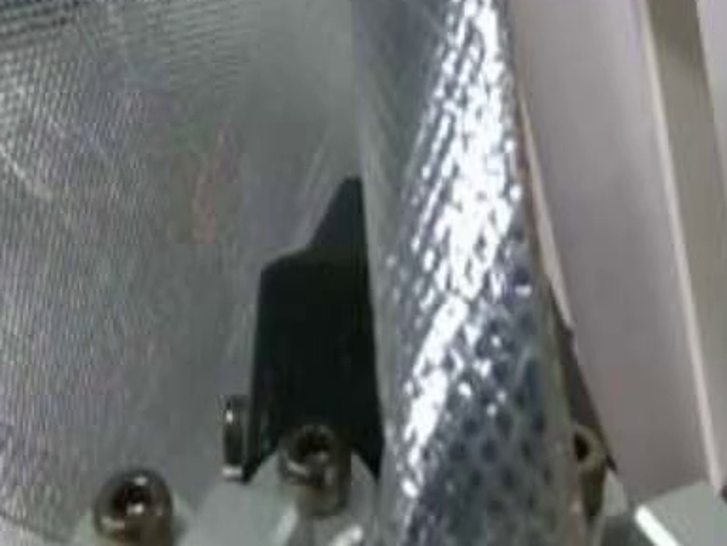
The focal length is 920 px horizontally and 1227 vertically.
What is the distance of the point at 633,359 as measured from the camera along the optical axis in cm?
147.7

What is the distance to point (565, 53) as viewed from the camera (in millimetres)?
1390

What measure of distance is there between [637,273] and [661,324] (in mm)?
69

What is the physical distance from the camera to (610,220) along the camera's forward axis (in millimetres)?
1431

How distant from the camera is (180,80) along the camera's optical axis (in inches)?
6.36

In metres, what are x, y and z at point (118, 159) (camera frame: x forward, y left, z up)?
(0.161, 0.044, 0.015)

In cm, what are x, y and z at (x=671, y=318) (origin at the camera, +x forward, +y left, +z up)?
(142.4, -46.7, -5.1)

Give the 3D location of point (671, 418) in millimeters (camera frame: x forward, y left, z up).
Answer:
(1477, -483, -170)

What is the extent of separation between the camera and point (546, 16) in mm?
1388

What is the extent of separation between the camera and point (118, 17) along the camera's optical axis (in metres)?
0.154

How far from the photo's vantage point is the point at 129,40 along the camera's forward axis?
0.511 feet

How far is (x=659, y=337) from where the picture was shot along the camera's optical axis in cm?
145.1

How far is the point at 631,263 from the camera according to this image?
4.718 feet
